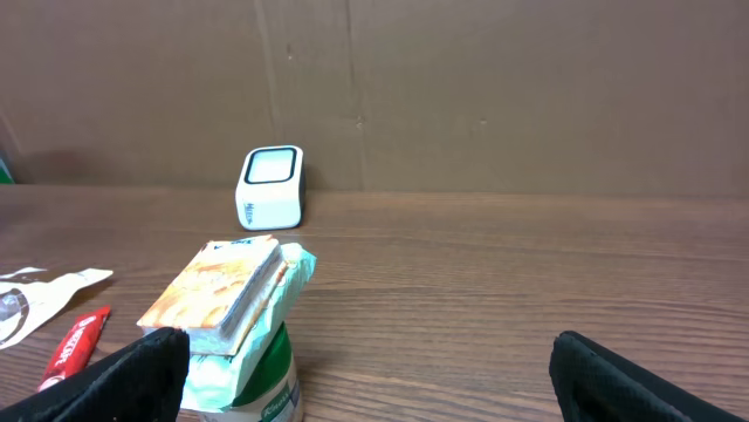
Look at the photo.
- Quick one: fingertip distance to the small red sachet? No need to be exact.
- Around 15 inches
